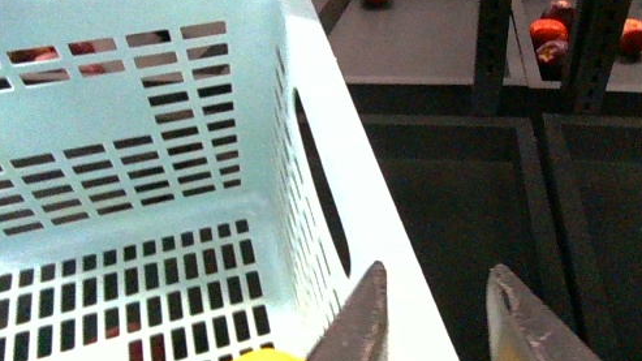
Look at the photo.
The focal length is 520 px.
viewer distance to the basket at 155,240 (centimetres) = 39
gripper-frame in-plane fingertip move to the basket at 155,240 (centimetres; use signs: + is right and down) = -19, 17
